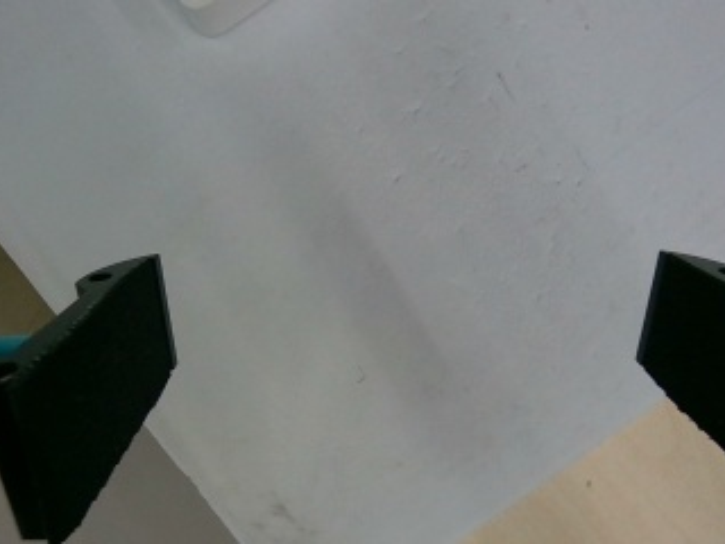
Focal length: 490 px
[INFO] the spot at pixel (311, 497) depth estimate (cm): 24.2
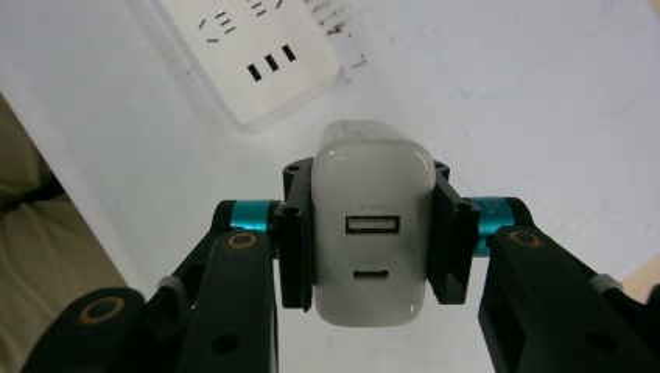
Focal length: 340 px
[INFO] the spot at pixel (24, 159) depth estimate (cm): 36.5
